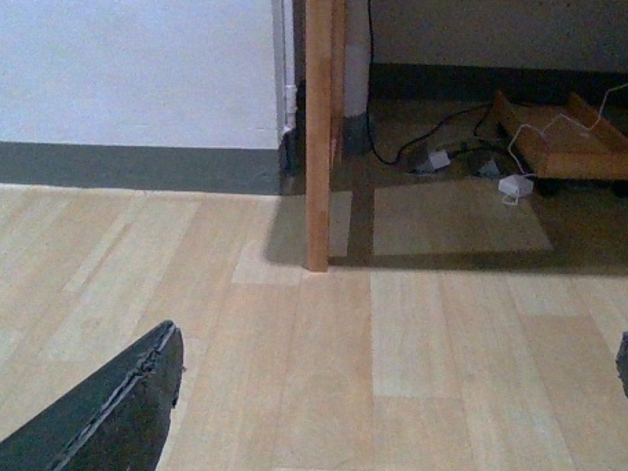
Identify the one closer to the camera: the surface at (x=485, y=221) or the surface at (x=448, y=276).
(A) the surface at (x=485, y=221)
(B) the surface at (x=448, y=276)
B
From this vantage point, how far off is the surface at (x=356, y=305)?
(A) 0.92 meters
(B) 1.75 meters
A
Measured from the camera, is the surface at (x=137, y=457) farther than the surface at (x=114, y=265)?
(A) No
(B) Yes
A
is the surface at (x=233, y=464) more distant from the lens than the surface at (x=159, y=271)
(A) Yes
(B) No
B
